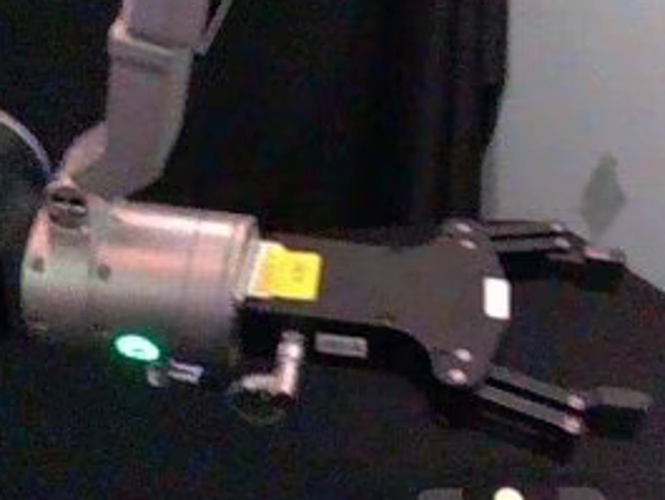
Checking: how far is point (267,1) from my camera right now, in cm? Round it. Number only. 94
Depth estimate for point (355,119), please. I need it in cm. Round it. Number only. 100
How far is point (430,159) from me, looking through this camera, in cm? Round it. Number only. 100
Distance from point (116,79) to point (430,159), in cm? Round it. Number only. 71
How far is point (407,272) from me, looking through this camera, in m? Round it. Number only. 0.38
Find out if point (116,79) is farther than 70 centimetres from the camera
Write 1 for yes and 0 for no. 0
